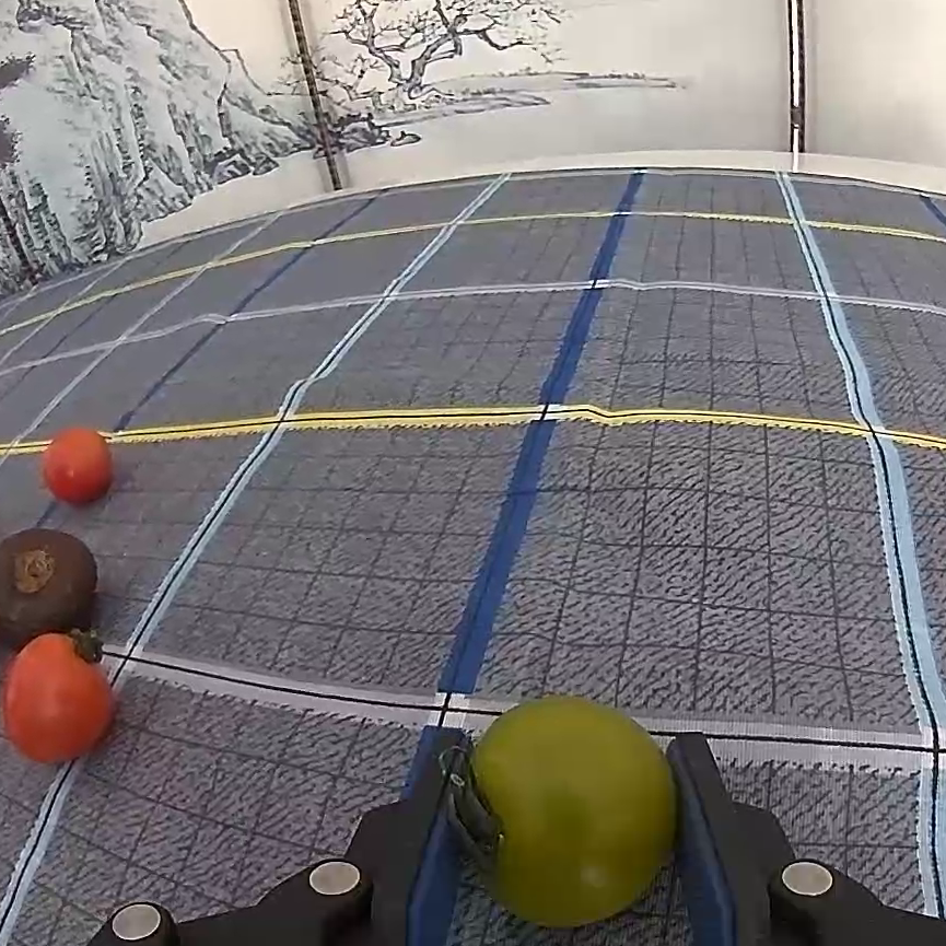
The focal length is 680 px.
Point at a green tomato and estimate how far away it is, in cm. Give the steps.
Pixel: (577, 789)
Opposite edges: (498, 821), (675, 793)
Span in pixels = √((675 - 498)² + (821 - 793)²) = 179 px
Physical span ≈ 2.7 cm
Depth = focal length · physical span / span in pixels = 680 · 2.7 / 179 = 10.3 cm
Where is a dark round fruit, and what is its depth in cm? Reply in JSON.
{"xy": [37, 581], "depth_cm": 15.7}
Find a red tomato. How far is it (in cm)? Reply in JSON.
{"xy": [73, 463], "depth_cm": 20.8}
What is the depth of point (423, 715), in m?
0.142
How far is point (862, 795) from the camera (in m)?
0.118
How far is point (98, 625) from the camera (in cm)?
17.4
